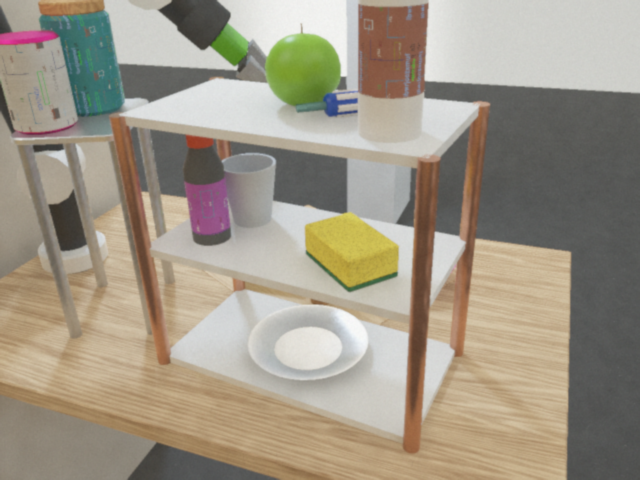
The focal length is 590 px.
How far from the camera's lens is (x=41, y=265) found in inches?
40.92

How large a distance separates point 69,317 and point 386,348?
1.454ft

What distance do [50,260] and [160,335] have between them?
0.594ft

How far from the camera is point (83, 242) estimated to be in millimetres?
1020

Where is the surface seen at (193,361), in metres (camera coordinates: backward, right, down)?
(-0.779, -0.166, 0.159)

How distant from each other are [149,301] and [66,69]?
0.300 metres

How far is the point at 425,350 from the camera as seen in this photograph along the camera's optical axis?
0.585 meters

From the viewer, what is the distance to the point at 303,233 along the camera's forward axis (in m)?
0.738

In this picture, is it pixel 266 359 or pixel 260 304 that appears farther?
pixel 260 304

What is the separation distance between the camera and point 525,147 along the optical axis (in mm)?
3581

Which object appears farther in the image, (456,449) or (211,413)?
(211,413)

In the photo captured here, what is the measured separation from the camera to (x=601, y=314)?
2.064m

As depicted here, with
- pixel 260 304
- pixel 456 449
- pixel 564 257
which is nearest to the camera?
pixel 456 449

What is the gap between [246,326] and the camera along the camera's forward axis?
33.22 inches

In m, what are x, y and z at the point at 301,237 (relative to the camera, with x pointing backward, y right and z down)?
(-0.728, -0.023, -0.003)

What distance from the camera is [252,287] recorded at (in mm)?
954

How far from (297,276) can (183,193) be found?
8.440 feet
